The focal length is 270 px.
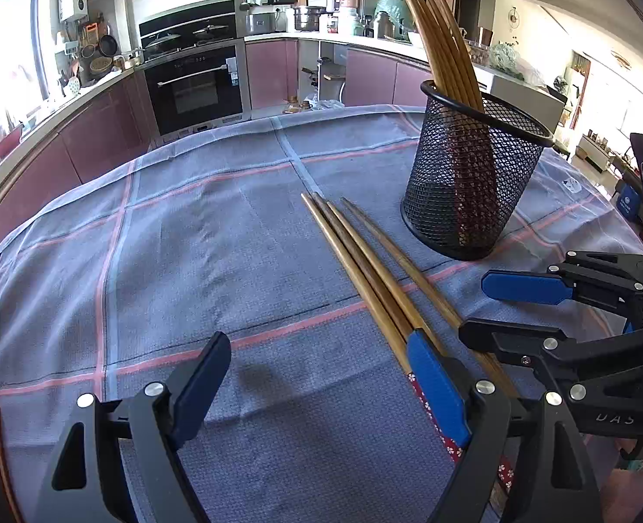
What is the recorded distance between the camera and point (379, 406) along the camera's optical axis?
0.105 m

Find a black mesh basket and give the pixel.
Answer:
(472, 190)

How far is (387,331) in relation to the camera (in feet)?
0.421

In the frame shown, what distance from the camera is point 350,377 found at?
0.114m

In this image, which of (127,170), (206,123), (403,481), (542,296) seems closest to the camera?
(403,481)

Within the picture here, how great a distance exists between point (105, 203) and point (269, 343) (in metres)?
0.218

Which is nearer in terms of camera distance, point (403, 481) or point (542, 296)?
point (403, 481)

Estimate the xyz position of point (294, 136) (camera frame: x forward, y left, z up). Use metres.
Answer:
(0.256, 0.028, 0.129)

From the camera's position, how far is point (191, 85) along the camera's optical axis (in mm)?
1585

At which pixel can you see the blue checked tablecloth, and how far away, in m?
(163, 251), 0.157 m

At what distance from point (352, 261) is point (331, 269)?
13 mm

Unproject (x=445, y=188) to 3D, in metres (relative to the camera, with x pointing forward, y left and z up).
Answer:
(0.141, -0.073, 0.043)

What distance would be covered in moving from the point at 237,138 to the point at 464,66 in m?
0.219

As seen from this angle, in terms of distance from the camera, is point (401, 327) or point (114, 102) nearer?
point (401, 327)

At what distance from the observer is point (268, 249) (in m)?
0.162

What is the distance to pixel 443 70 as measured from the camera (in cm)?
12.4

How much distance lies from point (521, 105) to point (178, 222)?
914mm

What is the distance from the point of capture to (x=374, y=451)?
92 millimetres

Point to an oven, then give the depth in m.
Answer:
[194, 90], 1.632 m

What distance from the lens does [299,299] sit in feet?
0.461
